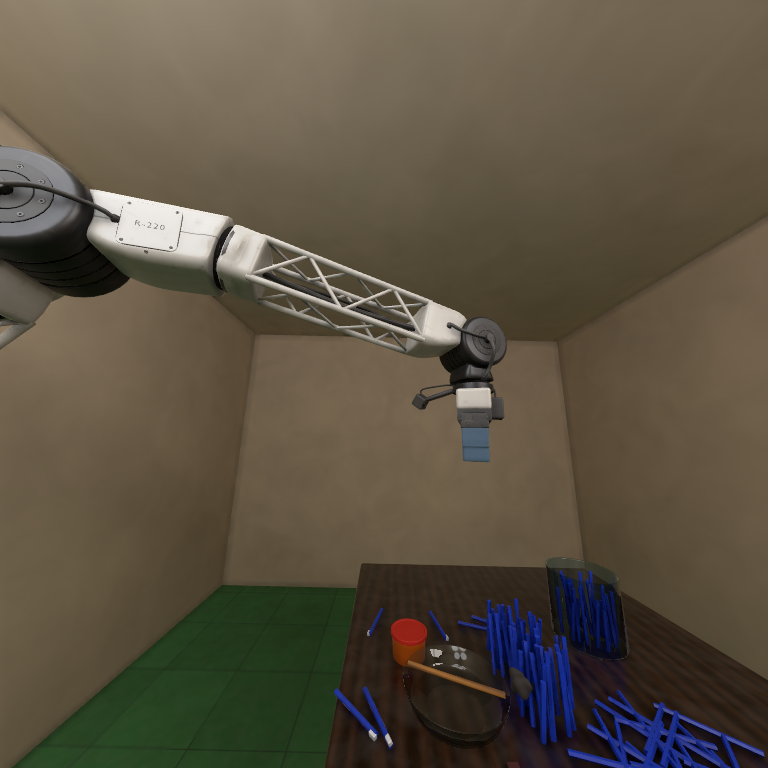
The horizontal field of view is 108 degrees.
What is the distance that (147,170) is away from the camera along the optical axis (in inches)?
48.20

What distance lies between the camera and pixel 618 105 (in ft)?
3.132

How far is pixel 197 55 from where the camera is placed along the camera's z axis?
0.856m

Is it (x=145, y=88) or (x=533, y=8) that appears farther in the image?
(x=145, y=88)

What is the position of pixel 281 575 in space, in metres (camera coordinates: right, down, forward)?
(-0.945, 1.766, 2.529)

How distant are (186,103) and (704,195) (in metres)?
2.224

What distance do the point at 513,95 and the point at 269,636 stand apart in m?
3.093

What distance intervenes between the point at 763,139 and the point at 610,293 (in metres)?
1.111

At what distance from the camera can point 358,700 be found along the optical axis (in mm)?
591

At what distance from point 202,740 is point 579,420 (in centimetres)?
330.0

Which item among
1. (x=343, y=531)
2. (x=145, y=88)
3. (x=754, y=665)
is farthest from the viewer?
(x=343, y=531)

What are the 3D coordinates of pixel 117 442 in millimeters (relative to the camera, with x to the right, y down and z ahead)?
(-1446, 317, 1489)

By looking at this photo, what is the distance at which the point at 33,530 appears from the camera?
3.731 feet

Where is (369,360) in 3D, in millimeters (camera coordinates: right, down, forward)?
(-158, -256, 2989)

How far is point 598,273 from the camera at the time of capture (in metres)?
1.862

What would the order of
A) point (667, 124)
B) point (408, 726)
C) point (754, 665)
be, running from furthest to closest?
1. point (754, 665)
2. point (667, 124)
3. point (408, 726)

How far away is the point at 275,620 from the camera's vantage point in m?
2.025

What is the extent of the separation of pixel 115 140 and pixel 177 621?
9.332ft

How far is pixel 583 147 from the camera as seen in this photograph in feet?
3.575

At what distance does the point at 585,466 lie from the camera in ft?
8.458

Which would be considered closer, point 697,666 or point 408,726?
point 408,726

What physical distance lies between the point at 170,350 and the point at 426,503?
2456 mm

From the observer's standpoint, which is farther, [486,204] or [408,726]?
[486,204]
